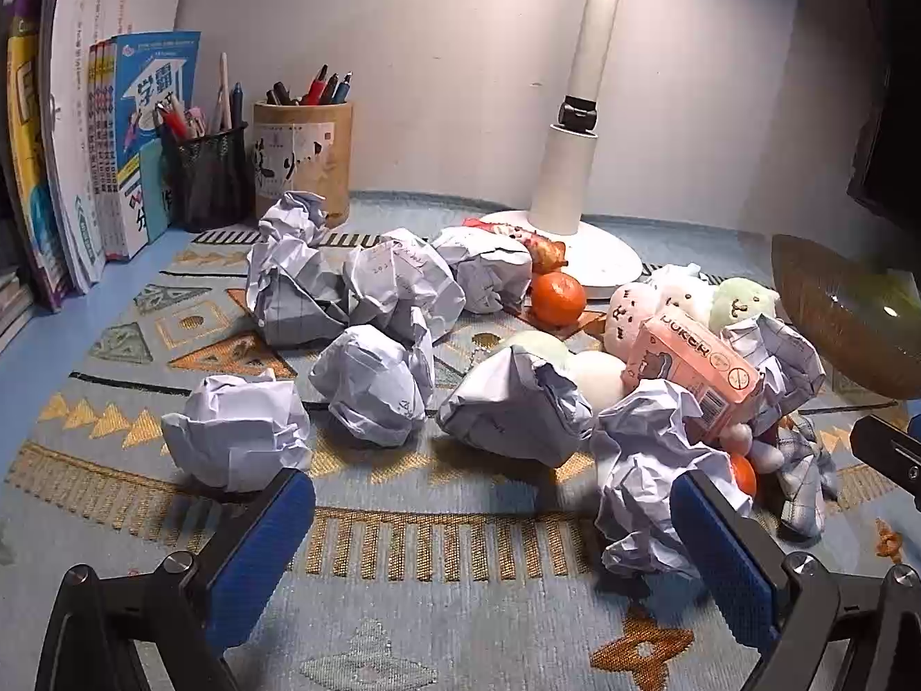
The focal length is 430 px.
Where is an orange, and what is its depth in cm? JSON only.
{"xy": [557, 294], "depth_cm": 27.7}
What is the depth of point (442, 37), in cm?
33.6
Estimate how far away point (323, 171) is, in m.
0.331
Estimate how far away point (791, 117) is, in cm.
38.6
